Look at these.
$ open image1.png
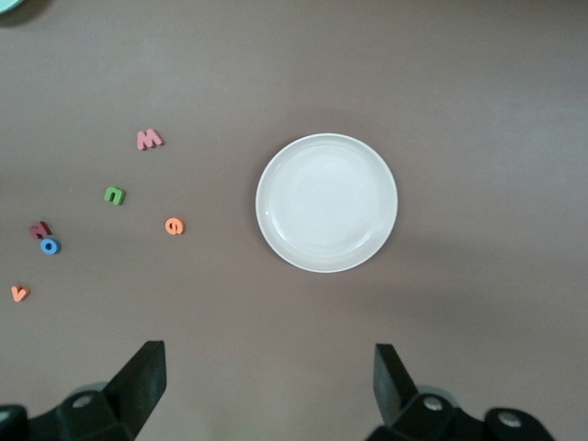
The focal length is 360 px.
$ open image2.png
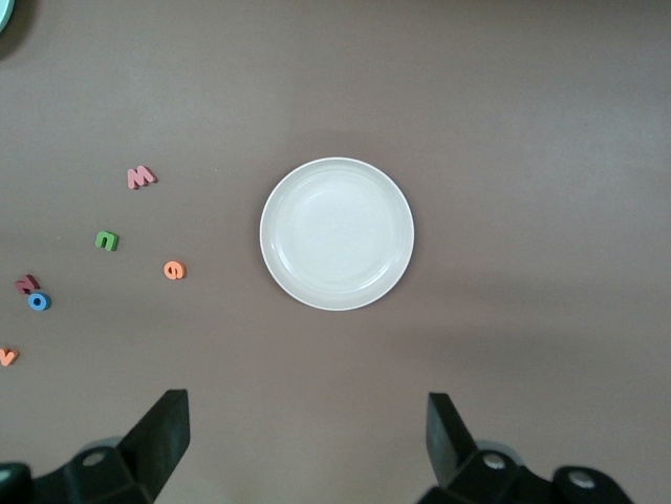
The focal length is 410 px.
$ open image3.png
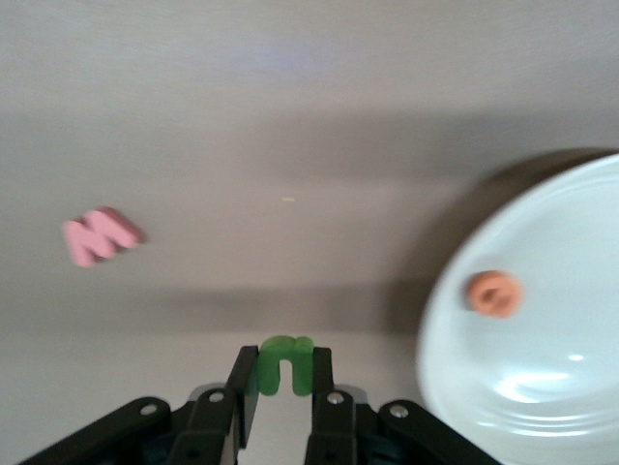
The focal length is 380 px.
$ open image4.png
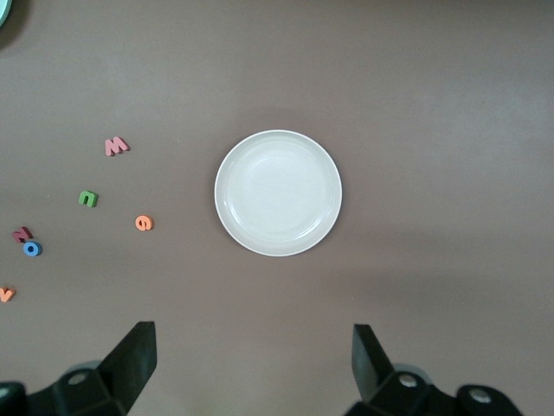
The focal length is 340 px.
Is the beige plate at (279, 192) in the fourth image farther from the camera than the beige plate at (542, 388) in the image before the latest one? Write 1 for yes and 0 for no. 1
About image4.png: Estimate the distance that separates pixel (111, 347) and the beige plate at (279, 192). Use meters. 0.417
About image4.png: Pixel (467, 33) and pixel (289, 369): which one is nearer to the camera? pixel (467, 33)
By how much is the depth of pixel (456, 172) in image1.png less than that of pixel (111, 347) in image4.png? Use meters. 0.095
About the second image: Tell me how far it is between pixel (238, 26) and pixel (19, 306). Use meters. 0.493
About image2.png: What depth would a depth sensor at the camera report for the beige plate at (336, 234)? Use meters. 0.542
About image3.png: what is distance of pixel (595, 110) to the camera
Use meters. 0.175
